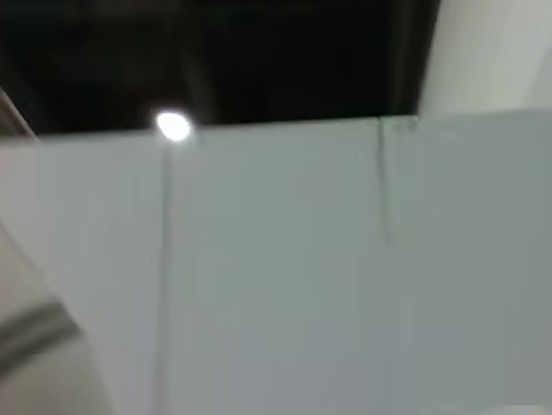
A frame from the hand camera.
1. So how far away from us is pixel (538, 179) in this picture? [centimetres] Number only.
145.4
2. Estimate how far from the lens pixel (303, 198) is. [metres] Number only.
1.548
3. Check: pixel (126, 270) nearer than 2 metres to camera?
Yes
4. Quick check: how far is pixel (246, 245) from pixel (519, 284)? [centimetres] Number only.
43.4
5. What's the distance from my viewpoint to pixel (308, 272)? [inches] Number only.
59.4
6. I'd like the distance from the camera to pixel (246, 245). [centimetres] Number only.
154.6
